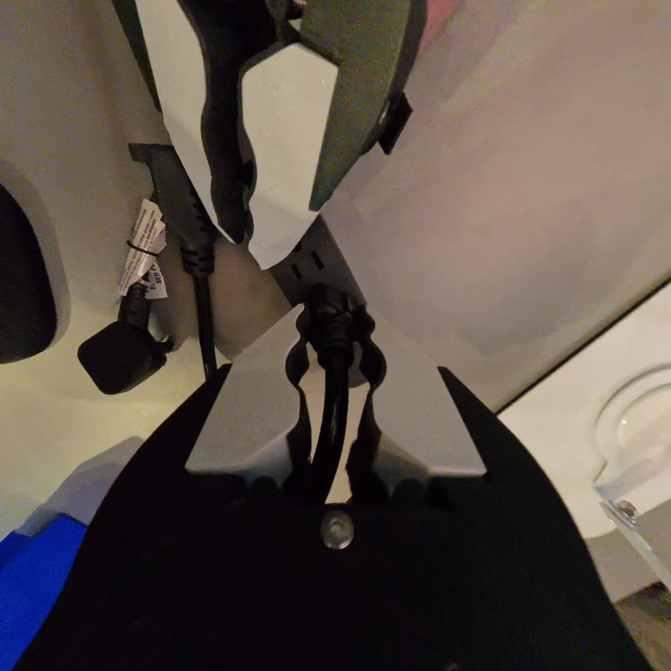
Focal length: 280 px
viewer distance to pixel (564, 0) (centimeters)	13.0
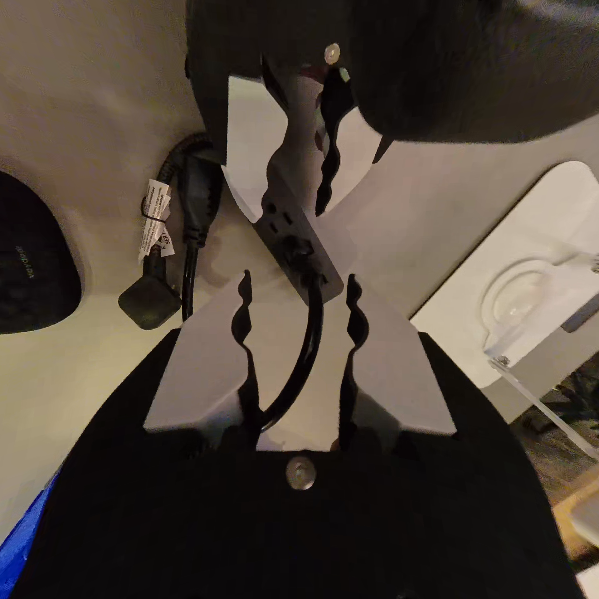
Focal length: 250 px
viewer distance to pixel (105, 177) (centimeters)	18.3
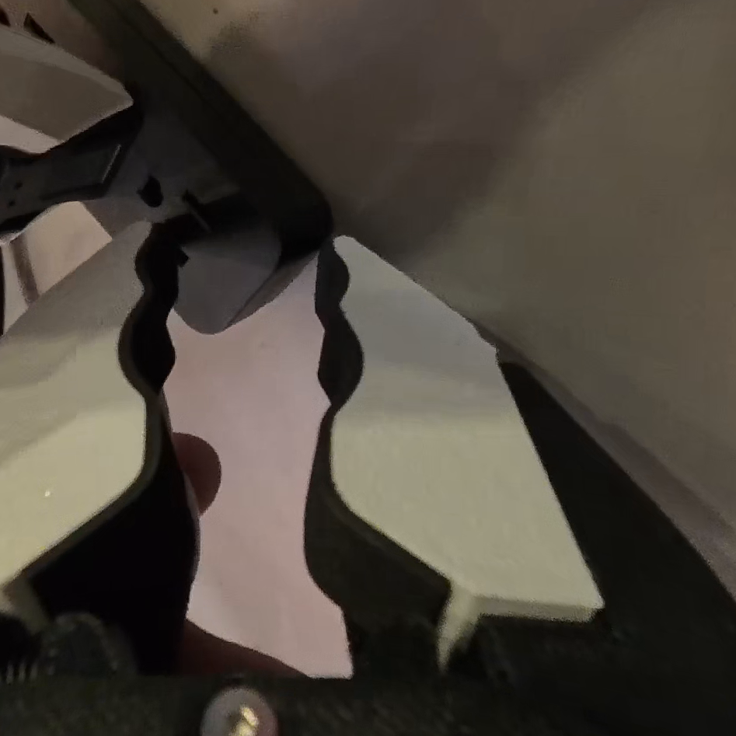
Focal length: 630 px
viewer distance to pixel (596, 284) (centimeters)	12.8
